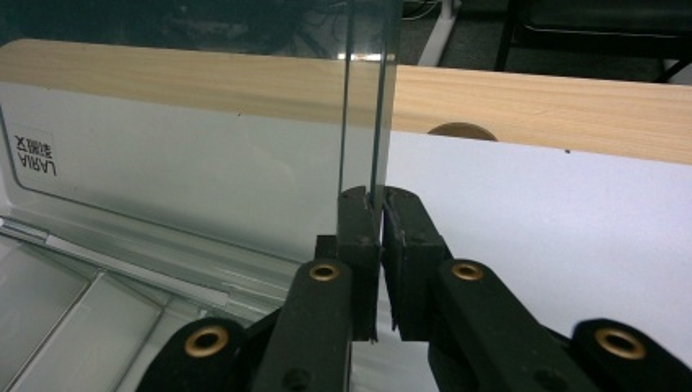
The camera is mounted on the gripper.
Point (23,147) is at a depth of 0.165 metres.
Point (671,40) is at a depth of 0.620 metres.
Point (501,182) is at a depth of 0.178 metres.
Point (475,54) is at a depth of 1.312 metres.
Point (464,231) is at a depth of 0.166 metres.
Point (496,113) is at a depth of 0.243 metres.
